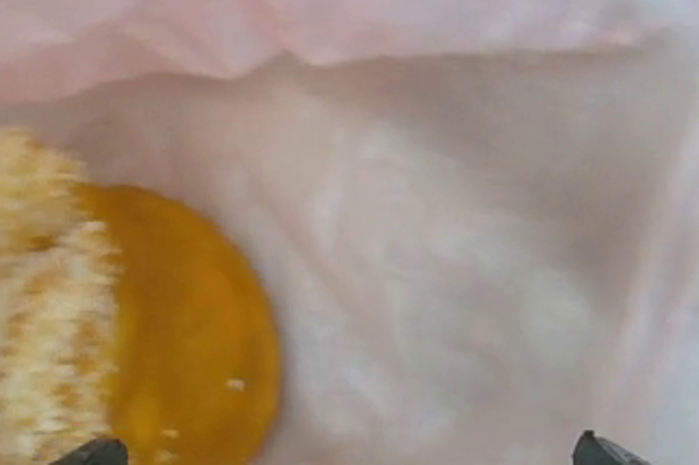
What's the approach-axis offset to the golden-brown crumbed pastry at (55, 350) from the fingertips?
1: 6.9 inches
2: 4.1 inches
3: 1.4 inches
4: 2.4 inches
4
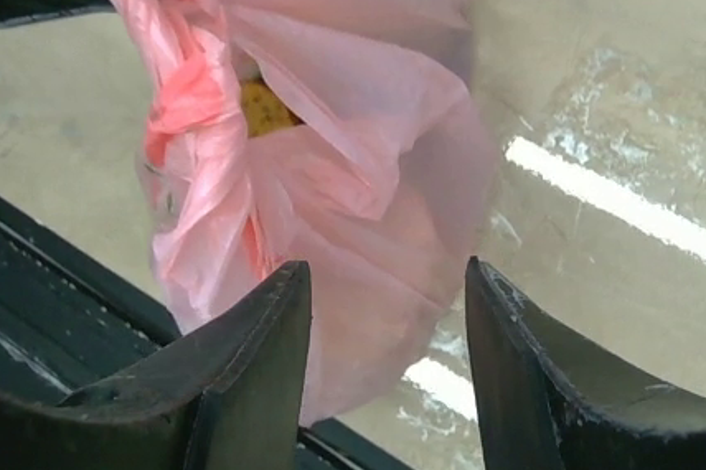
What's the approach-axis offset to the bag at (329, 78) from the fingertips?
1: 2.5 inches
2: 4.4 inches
2
